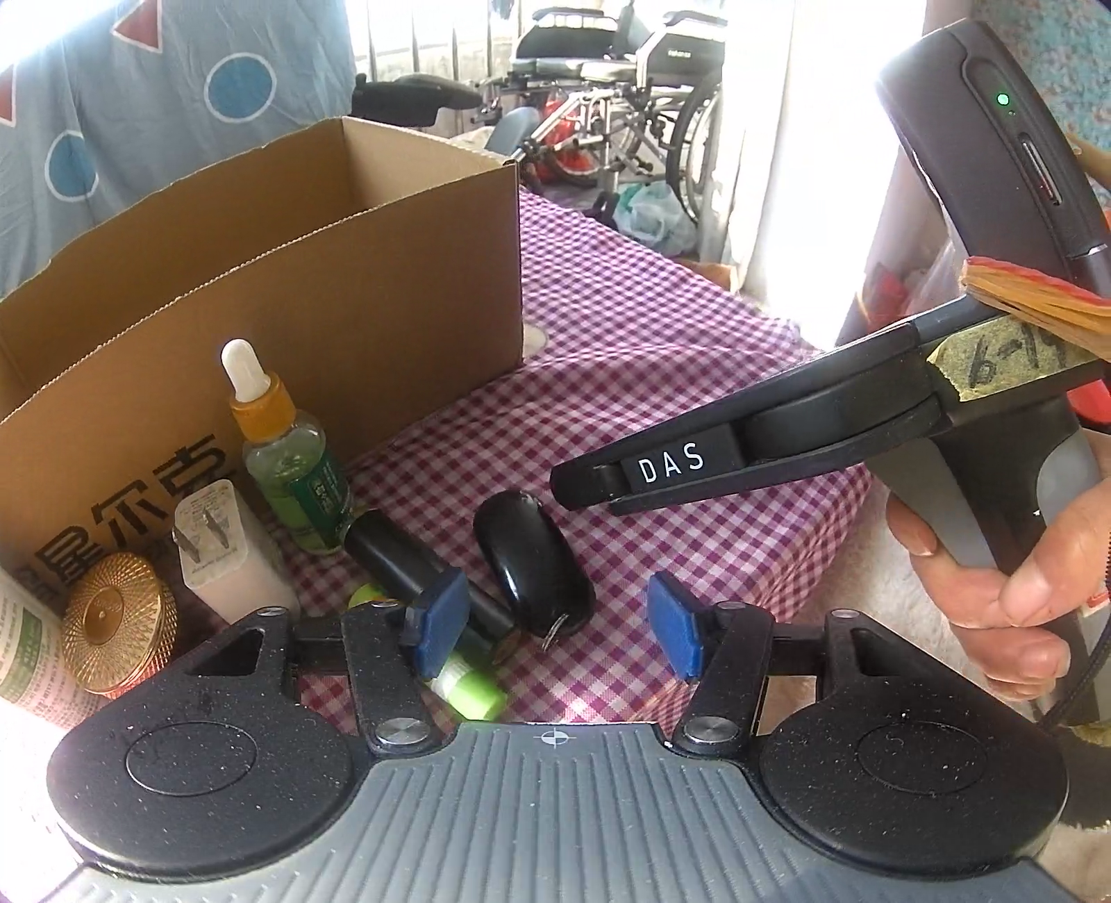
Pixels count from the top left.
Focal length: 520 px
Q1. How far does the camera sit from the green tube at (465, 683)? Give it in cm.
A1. That's 14.2 cm.

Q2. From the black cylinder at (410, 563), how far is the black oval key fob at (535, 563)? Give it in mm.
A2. Roughly 41 mm.

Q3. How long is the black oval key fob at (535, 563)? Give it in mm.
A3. Roughly 54 mm at its longest.

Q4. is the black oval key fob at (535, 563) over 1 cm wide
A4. Yes

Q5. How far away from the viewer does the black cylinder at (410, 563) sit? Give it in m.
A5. Approximately 0.165 m.

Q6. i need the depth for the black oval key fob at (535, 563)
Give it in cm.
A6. Around 16.4 cm.

